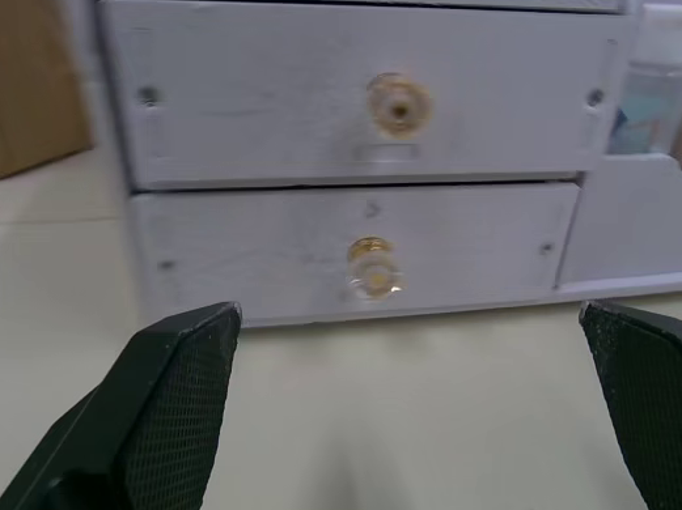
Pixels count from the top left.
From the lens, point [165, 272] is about 16 cm away.
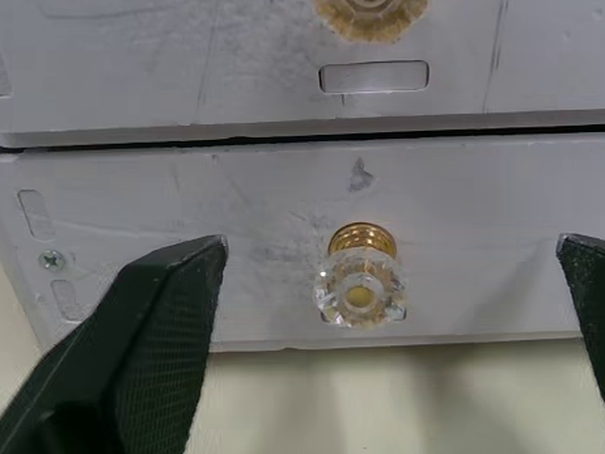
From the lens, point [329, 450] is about 11 cm away.
